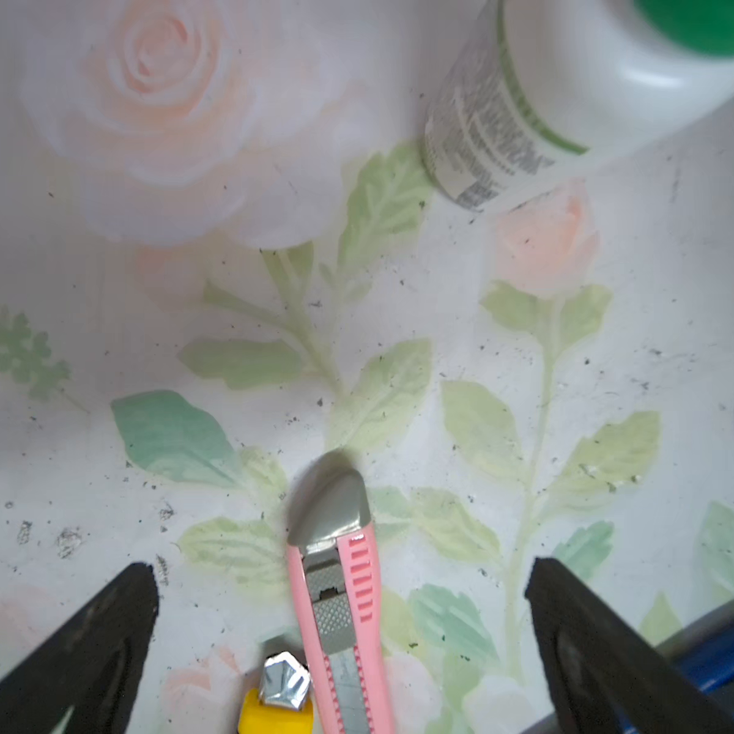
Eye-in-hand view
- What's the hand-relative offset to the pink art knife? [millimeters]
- 0 millimeters to the right; 62 millimeters down; 35 millimeters forward
